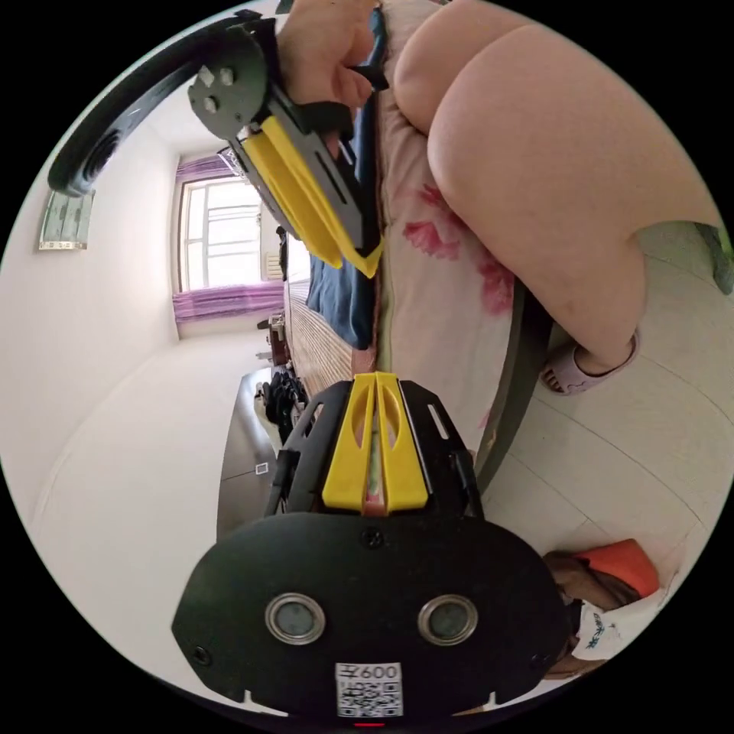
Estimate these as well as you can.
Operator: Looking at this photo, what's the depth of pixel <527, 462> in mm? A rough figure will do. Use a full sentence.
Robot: In camera coordinates, pixel <527, 462> has a depth of 821 mm.
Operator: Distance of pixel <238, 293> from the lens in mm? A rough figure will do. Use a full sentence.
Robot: The estimated depth of pixel <238, 293> from the camera is 3926 mm.
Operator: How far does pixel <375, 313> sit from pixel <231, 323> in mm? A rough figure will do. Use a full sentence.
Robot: The distance of pixel <231, 323> from pixel <375, 313> is about 5018 mm.
